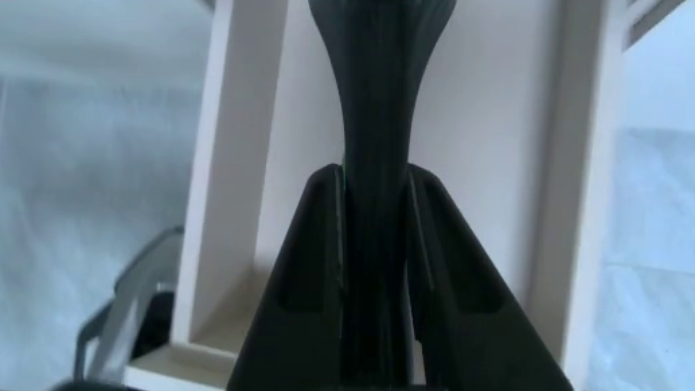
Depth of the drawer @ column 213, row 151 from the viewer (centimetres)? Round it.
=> 45 centimetres
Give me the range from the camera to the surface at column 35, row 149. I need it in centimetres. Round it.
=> 101 centimetres
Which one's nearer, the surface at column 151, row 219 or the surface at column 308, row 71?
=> The surface at column 308, row 71
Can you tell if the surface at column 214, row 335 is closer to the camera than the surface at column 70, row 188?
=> Yes
